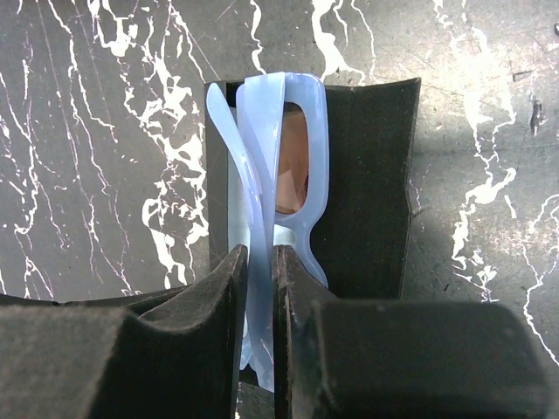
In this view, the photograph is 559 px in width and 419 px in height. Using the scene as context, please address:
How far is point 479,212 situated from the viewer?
16.1cm

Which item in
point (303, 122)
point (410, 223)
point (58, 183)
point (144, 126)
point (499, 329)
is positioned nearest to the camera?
point (499, 329)

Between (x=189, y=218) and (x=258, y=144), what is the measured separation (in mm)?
100

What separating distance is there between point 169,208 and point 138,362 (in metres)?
0.200

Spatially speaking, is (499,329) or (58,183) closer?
(499,329)

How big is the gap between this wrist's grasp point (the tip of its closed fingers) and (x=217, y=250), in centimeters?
7.5

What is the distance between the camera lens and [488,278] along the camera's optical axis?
165mm

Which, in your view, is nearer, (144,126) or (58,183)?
(144,126)

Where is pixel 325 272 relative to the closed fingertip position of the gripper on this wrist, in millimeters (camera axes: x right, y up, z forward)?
(32, -16, 36)

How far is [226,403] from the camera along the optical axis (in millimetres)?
78

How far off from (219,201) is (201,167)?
0.024 metres

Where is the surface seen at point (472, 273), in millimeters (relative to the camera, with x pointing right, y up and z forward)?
(94, -30, 167)

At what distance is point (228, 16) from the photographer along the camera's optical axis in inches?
7.31

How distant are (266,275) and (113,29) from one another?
0.188 m

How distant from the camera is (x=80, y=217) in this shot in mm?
258

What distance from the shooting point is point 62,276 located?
0.280 metres

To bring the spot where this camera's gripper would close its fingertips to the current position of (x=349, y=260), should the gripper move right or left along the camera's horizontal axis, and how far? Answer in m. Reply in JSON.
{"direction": "right", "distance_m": 0.045}

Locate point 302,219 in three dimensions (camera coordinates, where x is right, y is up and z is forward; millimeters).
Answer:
(10, -3, 157)

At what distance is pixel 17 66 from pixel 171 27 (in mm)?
140

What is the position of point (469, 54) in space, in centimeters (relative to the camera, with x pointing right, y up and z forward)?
(8.4, 7.0, 15.0)

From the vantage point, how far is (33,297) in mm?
300

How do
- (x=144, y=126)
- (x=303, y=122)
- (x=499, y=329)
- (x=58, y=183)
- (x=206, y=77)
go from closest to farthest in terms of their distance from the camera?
(x=499, y=329), (x=303, y=122), (x=206, y=77), (x=144, y=126), (x=58, y=183)

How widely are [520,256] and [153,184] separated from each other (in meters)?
0.211

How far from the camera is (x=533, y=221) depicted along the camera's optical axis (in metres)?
0.154

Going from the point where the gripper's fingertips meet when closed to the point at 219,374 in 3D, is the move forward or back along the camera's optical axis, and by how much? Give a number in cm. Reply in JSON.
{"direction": "back", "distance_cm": 8.6}

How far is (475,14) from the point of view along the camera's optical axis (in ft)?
0.480

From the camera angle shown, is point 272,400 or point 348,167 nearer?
point 348,167
